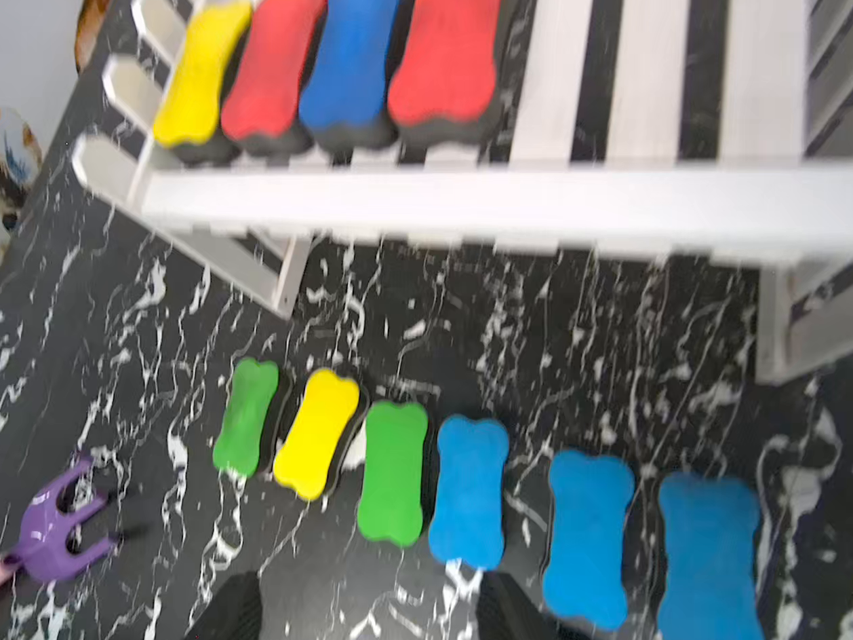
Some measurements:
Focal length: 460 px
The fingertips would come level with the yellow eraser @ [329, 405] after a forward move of 18 centimeters.
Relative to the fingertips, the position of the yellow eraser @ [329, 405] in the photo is higher.
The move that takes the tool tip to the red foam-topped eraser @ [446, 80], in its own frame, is 2 centimeters right, 9 centimeters up and 11 centimeters forward.
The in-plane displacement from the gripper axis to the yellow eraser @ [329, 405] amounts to 3 centimeters left and 8 centimeters down.
